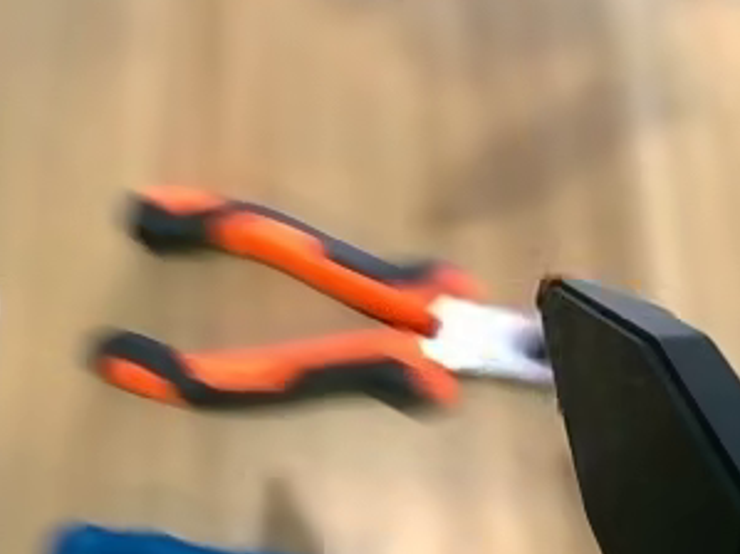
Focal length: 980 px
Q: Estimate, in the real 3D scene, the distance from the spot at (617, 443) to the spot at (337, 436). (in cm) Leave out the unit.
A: 15.4
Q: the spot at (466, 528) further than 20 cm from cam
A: Yes
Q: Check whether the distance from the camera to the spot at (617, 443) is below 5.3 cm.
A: No
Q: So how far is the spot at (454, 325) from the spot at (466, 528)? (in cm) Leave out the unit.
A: 5.3
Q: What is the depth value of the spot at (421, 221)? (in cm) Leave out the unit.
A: 28.1
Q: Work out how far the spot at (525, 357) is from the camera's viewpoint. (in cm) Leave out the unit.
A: 26.2
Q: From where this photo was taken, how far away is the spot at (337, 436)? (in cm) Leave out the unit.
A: 26.3
